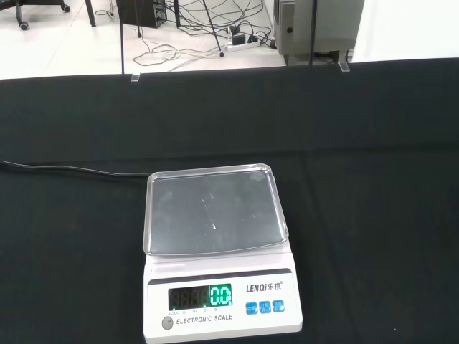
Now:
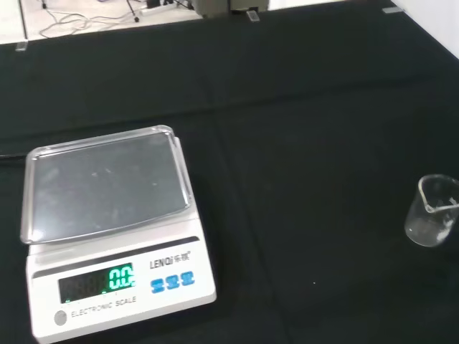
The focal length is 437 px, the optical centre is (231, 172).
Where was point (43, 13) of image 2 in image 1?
[137, 42]
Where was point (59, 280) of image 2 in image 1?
[169, 290]
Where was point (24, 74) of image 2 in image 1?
[139, 103]
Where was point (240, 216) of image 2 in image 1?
[326, 256]
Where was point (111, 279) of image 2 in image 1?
[211, 296]
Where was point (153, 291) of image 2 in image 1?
[247, 312]
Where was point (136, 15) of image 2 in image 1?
[222, 50]
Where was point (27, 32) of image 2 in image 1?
[124, 58]
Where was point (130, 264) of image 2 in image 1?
[229, 285]
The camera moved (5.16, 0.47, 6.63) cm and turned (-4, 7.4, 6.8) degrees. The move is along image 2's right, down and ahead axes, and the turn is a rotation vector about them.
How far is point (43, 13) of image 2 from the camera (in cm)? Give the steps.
In image 1: (137, 42)
Lens distortion: small
With the camera's turn undone = (137, 42) rotated by (4, -7.4, -6.8) degrees = (55, 18)
Parallax in x = 55 − 43 = 12 px
Pixels from centre = 55 − 231 = -176 px
Depth = (focal length × move right − pixels from centre × move ahead) ÷ parallax = (437 × 5.16 − (-176) × 6.63) ÷ 12 = (2254.92 − (-1166.88)) ÷ 12 = 3421.8 ÷ 12 = 285.2 cm
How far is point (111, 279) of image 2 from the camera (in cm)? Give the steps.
In image 1: (211, 296)
Lens distortion: small
With the camera's turn undone = (211, 296) rotated by (4, -7.4, -6.8) degrees = (168, 270)
Parallax in x = 168 − 111 = 57 px
Pixels from centre = 168 − 231 = -63 px
Depth = (focal length × move right − pixels from centre × move ahead) ÷ parallax = (437 × 5.16 − (-63) × 6.63) ÷ 57 = (2254.92 − (-417.69)) ÷ 57 = 2672.61 ÷ 57 = 46.9 cm
